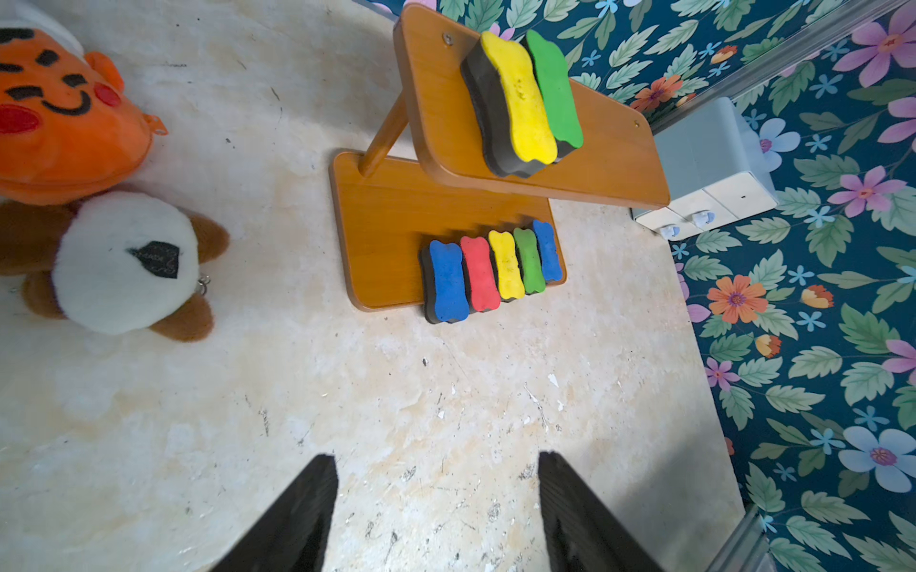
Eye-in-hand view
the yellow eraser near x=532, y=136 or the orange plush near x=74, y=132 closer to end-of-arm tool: The yellow eraser
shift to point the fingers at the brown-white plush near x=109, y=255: Left 172 millimeters, up 28 millimeters
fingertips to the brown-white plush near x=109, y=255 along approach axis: 92 millimeters
